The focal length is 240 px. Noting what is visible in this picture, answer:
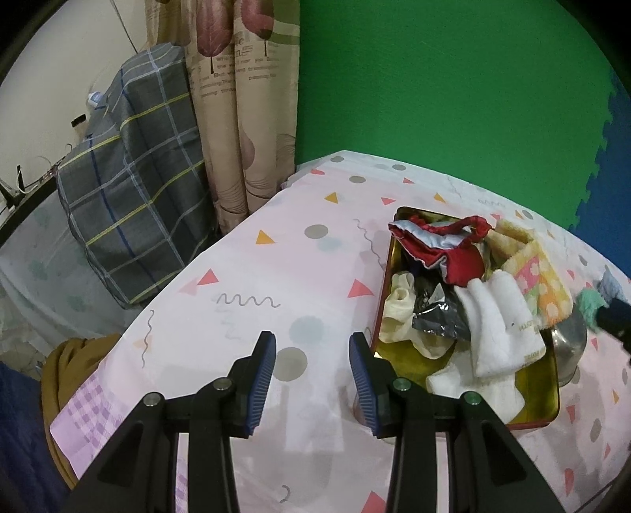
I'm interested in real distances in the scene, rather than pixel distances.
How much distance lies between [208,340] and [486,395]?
0.823ft

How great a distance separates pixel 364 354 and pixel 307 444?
0.109 meters

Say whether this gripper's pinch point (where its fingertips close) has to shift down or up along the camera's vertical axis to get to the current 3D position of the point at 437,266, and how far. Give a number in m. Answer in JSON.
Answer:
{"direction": "up", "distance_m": 0.039}

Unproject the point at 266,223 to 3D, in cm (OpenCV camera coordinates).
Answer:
(-6.4, -6.8, 33.8)

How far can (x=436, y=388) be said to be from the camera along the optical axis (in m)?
0.153

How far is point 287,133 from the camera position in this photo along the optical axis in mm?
509

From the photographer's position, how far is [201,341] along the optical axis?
214mm

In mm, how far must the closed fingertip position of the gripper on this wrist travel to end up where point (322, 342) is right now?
84

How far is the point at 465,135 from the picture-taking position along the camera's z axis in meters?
0.376

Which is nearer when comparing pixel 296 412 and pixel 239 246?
pixel 296 412

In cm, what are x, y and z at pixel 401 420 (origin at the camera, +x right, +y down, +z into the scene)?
(2.9, 4.7, 6.2)

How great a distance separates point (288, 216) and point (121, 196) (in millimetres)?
439

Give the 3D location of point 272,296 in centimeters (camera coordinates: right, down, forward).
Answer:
(-4.0, 2.6, 24.8)

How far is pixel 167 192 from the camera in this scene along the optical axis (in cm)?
54.3

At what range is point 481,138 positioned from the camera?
358 millimetres

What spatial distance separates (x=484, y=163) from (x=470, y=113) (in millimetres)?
112

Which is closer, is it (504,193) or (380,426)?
(380,426)

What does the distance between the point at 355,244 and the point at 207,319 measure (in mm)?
194

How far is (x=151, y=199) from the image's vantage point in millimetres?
477

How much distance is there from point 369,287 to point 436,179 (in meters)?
0.340

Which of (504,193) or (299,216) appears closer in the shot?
(299,216)

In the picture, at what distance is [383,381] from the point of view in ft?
0.259

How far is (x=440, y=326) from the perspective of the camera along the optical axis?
151mm

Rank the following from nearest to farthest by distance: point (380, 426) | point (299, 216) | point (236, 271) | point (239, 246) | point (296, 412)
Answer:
point (380, 426), point (296, 412), point (236, 271), point (239, 246), point (299, 216)

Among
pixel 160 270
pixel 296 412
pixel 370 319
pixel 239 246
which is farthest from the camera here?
pixel 160 270

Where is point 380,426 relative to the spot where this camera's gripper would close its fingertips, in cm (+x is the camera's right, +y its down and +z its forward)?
(2.2, 1.4, -6.8)

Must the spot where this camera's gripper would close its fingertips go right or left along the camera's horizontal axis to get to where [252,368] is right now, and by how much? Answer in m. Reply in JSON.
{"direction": "left", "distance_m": 0.023}
